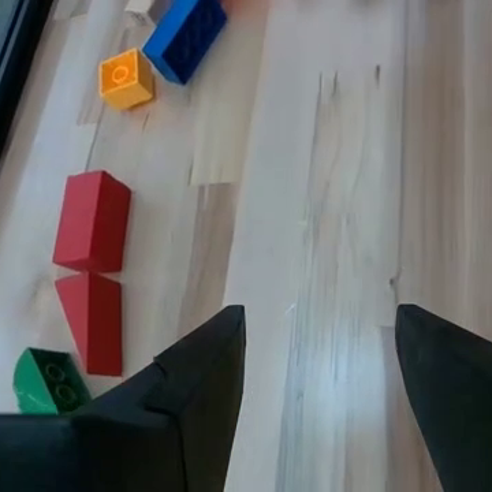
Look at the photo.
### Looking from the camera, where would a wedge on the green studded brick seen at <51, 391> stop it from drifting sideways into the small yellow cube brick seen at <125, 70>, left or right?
Right.

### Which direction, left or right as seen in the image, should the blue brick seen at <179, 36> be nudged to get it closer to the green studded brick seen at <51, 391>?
Left.

